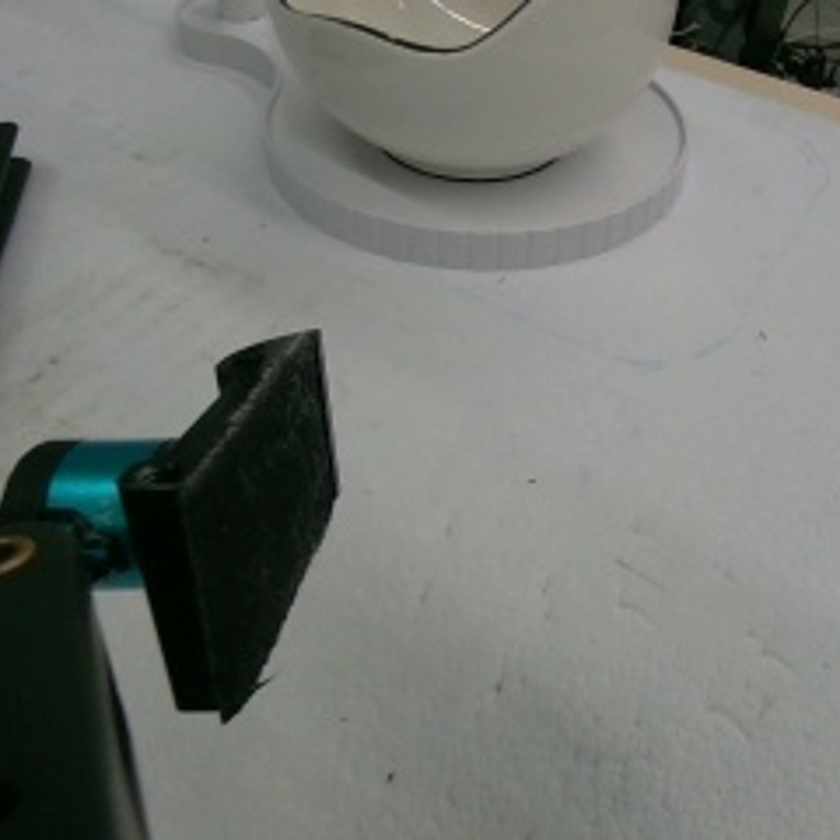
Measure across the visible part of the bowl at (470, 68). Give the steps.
Real size ≈ 10.6 cm
Edges: (309, 91), (638, 91)
Apparent size = 638 - 309 = 329 px
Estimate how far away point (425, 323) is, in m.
0.238
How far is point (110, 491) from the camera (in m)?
0.080
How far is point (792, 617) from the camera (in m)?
0.179
